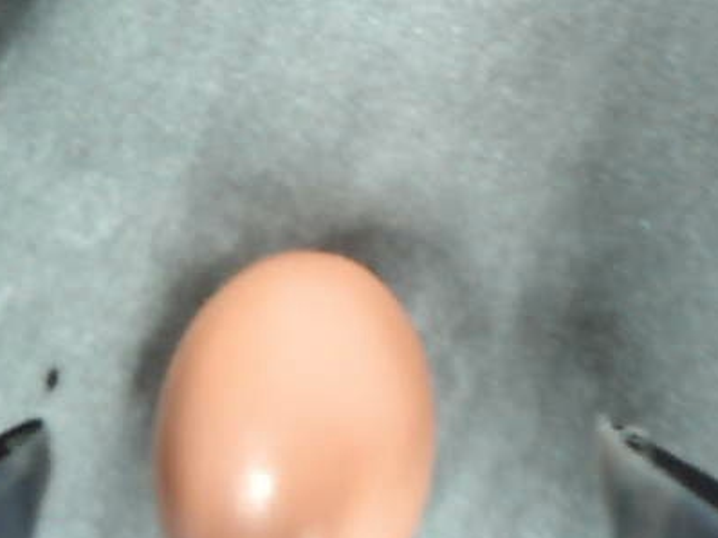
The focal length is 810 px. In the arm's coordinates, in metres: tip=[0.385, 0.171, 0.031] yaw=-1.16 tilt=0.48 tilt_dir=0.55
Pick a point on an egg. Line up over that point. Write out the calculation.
Egg: at (294, 446)
Going straight down, the gripper lands at: (338, 441)
Error right in the image ≈ -0.004 m
Error up in the image ≈ 0.001 m
Image right, in the arm's axes = (cos(yaw), sin(yaw)) = (cos(-1.16), sin(-1.16)) = (0.399, -0.917)
Image up, in the arm's axes = (-sin(yaw), cos(yaw)) = (0.917, 0.399)
Move = error right × image right + error up × image up = -0.004 × (0.399, -0.917) + 0.001 × (0.917, 0.399) = (-0.001, 0.004) m
Target = tip + move = (0.385, 0.171) + (-0.001, 0.004) = (0.384, 0.175) m
Length of the move = √((-0.001)² + 0.004²) = 0.004 m
Lined up already (within 0.02 m)? 0.004 < 0.02, so yes
